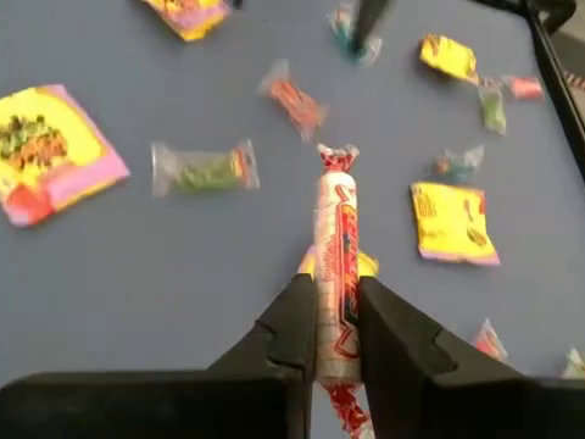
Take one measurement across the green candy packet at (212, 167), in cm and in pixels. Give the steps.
Actual size ≈ 7.6 cm
Edge pixels: (154, 170), (256, 165)
Apparent size = sqrt((256 - 154)^2 + (170 - 165)^2) = 102 px
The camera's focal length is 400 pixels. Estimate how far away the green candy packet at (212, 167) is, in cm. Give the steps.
Distance = focal length * actual size / apparent size = 400 * 7.6 / 102 = 29.8 cm
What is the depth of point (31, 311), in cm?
22.4
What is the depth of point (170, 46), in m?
0.331
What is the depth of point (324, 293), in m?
0.099
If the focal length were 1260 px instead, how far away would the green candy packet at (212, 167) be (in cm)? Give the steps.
Distance = focal length * actual size / apparent size = 1260 * 7.6 / 102 = 93.9 cm
